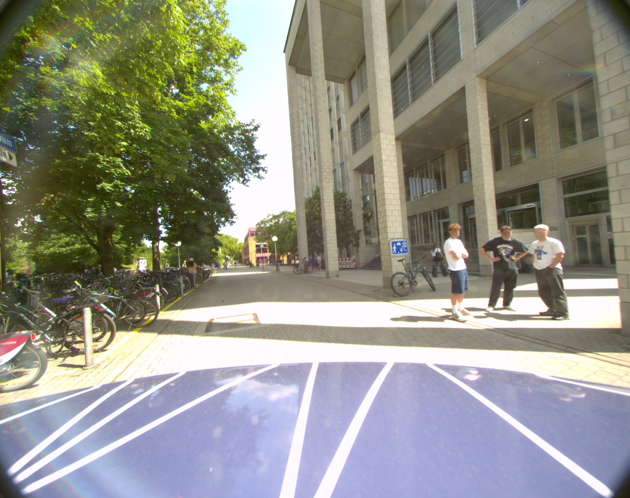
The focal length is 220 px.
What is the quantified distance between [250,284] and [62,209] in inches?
329

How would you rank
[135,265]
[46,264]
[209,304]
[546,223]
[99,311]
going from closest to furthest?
[99,311], [209,304], [546,223], [46,264], [135,265]

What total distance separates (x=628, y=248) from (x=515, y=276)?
1637mm

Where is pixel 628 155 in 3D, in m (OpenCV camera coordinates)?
(4.24, -1.30, 3.00)

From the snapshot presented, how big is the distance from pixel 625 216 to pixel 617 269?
0.74 metres

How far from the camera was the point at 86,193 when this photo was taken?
7523 mm

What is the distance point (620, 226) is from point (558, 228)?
39.3 ft

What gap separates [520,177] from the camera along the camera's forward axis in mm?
12833

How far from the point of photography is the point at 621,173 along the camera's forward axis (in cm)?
306

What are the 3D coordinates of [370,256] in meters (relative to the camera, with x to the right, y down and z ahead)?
(4.91, 0.47, 20.14)

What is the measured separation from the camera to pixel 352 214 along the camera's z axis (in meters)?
21.0

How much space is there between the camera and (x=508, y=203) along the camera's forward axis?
18.8m

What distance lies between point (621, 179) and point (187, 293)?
12282 millimetres

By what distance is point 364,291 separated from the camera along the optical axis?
8.52 meters

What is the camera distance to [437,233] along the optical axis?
18827 mm

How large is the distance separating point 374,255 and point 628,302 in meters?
17.3

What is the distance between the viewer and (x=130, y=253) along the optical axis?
109ft

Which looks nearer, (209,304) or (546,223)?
(209,304)

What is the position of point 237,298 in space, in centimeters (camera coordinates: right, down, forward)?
(-317, 187, 886)

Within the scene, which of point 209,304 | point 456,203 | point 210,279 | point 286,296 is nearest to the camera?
point 209,304

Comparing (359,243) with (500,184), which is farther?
(359,243)

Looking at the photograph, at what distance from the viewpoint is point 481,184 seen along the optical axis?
32.2 feet

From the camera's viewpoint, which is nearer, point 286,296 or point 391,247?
point 391,247
